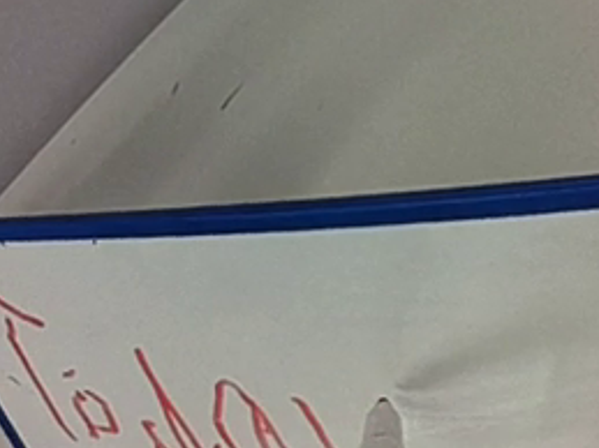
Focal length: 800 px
Prompt: Could you check if the spot at column 61, row 174 is closer to the camera than 80 centimetres?
A. No
B. Yes
Response: B

Prompt: Report the depth value at the spot at column 169, row 135.
A. 58 centimetres
B. 33 centimetres
Response: A

Prompt: I'd like the distance from the camera to the spot at column 181, row 139.
A. 36 centimetres
B. 14 centimetres
C. 57 centimetres
D. 23 centimetres
Response: C

Prompt: Is it the spot at column 197, row 271 or the spot at column 107, row 17 that's farther from the camera?
A. the spot at column 107, row 17
B. the spot at column 197, row 271
Response: A

Prompt: What's the distance from my viewpoint to the spot at column 493, row 232?
A. 5 centimetres
B. 15 centimetres
C. 9 centimetres
D. 3 centimetres
Response: B

Prompt: What's the camera's distance to the spot at column 331, row 12?
A. 132 centimetres
B. 88 centimetres
C. 59 centimetres
Response: C

